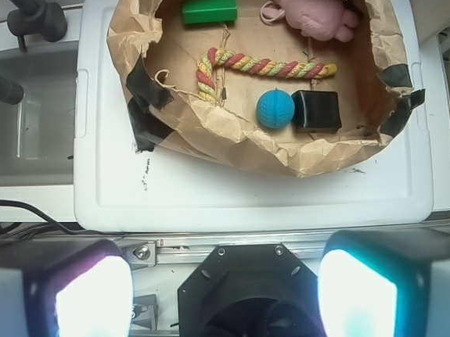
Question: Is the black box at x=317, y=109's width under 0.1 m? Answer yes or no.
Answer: yes

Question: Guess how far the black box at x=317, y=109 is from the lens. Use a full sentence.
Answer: The camera sees the black box at x=317, y=109 at a depth of 26.9 cm.

